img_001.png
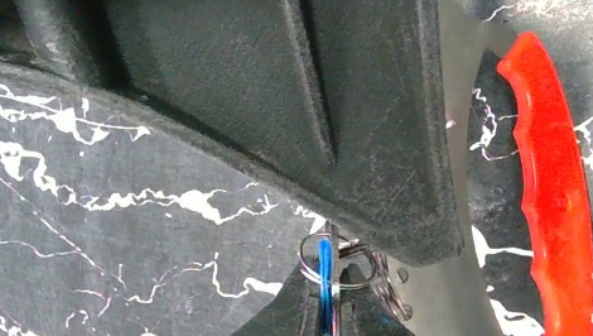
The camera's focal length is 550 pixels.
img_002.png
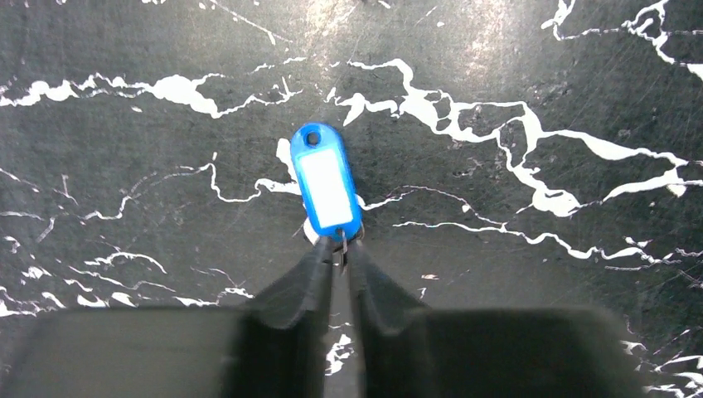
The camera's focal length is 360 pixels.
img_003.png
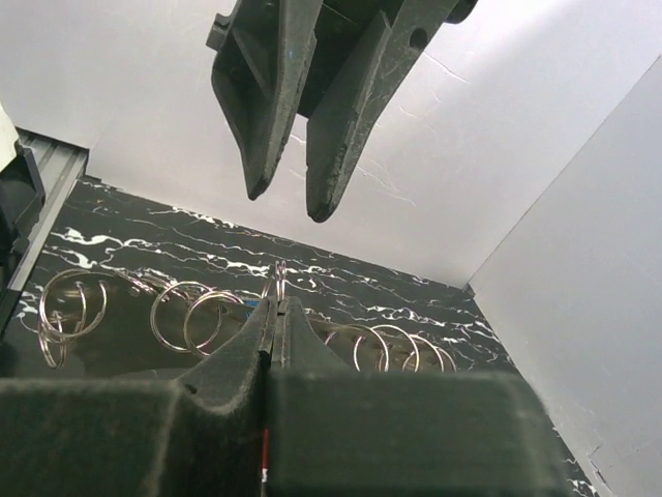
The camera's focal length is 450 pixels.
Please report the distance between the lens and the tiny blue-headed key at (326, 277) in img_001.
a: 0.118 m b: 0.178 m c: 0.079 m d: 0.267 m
a
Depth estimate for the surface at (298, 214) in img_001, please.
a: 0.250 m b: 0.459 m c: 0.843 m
a
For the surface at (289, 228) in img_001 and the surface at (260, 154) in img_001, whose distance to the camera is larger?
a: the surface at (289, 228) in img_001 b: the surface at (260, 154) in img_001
a
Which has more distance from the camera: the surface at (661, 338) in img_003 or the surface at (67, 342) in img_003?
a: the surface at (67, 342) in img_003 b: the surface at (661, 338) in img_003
b
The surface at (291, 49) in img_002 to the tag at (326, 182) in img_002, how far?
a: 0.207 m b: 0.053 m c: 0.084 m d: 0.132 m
b
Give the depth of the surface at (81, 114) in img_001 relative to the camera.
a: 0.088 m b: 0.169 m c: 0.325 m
c
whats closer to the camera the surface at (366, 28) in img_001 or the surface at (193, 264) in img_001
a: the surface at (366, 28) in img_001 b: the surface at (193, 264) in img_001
a
